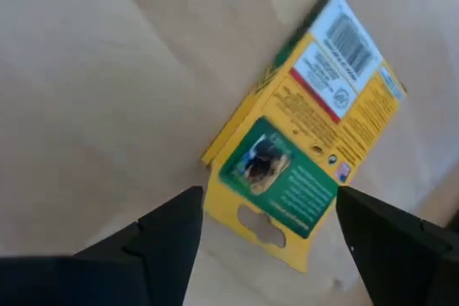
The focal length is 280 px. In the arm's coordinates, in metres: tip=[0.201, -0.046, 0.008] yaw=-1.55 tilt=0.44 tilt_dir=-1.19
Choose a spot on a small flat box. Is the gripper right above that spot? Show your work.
Small flat box: pixel (304, 144)
Where the gripper would land: (257, 185)
Gap right in the picture ≈ 0.025 m
Gap up in the picture ≈ 0.016 m
Picture right, in the arm's axes = (cos(yaw), sin(yaw)) = (cos(-1.55), sin(-1.55)) = (0.021, -1.000)
Picture up, in the arm's axes = (-sin(yaw), cos(yaw)) = (1.000, 0.021)
Move = gap right × picture right + gap up × picture up = 0.025 × (0.021, -1.000) + 0.016 × (1.000, 0.021) = (0.017, -0.025) m
Target = tip + move = (0.201, -0.046) + (0.017, -0.025) = (0.218, -0.071) m
Distance to move = √(0.017² + (-0.025)²) = 0.030 m
Lined up (within 0.02 m)? 0.030 ≥ 0.02, so no
